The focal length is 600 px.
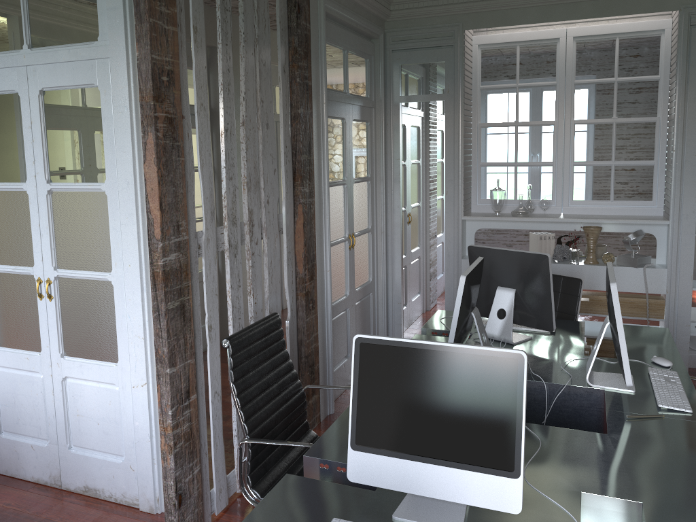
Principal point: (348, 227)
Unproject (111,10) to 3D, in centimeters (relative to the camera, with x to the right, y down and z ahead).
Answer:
(-105, -96, 267)

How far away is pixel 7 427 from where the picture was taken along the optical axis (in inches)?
129

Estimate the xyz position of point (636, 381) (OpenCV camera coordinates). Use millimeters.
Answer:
(1242, 664, 2591)

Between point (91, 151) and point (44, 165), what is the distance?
298 mm

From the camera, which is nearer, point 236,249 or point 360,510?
point 360,510

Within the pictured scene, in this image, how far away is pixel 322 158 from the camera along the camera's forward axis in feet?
12.5

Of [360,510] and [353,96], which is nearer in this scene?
[360,510]

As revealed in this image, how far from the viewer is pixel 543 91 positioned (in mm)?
4838

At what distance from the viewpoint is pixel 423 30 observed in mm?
4755

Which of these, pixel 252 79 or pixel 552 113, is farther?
pixel 552 113

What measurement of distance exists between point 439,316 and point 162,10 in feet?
7.56

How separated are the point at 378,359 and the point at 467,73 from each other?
3.62m

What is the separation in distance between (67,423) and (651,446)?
2.71m

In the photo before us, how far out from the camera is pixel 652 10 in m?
4.18

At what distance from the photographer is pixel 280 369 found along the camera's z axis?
266 centimetres

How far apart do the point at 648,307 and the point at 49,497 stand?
401cm

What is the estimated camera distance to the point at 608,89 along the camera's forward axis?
466 centimetres

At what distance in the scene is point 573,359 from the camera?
9.42ft

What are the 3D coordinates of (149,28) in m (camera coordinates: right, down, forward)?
(-0.76, -0.76, 2.30)

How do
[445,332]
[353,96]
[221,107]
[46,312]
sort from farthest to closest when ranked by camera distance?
[353,96]
[445,332]
[46,312]
[221,107]

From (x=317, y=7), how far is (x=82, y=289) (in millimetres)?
2118

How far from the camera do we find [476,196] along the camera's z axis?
16.8 feet

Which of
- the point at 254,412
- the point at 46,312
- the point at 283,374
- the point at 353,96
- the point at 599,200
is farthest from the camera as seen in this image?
the point at 599,200
